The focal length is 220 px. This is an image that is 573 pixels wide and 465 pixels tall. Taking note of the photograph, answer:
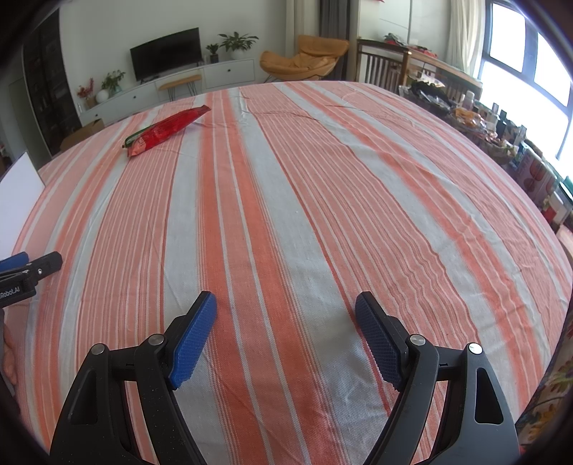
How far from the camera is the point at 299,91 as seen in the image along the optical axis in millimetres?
393

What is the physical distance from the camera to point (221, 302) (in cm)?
12.1

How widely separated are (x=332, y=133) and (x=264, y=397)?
0.28 metres

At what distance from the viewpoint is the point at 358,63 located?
5.242 feet

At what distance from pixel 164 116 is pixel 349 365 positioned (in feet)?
1.56

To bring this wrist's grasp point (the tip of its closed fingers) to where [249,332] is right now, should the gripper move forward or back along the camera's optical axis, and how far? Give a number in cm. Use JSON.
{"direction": "back", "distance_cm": 2.0}

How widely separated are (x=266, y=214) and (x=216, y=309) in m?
0.08

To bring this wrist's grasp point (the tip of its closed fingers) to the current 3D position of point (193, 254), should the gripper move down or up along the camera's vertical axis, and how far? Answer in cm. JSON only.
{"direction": "up", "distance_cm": 2.5}

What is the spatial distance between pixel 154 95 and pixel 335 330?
9.462 ft

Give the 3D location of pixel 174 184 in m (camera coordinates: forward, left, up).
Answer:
(0.194, 0.106, 0.052)

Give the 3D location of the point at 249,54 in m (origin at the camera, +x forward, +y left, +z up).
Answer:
(1.924, 0.396, 2.150)

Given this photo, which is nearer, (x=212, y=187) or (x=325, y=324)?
(x=325, y=324)

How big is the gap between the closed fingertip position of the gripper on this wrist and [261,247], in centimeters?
3.7

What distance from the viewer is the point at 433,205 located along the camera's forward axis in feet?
0.55

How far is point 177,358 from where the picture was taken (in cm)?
6.3

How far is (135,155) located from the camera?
245 mm

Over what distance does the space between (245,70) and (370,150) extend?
8.567 ft

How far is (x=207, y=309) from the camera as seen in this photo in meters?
0.10

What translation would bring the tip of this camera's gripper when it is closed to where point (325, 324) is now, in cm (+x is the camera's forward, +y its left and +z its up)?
(-1.8, -2.2, -1.1)

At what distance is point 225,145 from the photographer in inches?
9.36

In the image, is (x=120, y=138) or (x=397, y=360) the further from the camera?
(x=120, y=138)

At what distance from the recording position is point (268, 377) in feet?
0.31

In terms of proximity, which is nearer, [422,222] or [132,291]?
[132,291]

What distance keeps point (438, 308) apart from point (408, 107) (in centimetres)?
45.5

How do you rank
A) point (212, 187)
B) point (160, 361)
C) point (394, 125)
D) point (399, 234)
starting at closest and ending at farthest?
point (160, 361)
point (399, 234)
point (212, 187)
point (394, 125)

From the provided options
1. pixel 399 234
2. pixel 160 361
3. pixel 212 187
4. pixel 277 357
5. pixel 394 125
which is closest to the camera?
pixel 160 361

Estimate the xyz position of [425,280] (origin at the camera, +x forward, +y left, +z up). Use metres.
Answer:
(0.123, -0.095, -0.029)
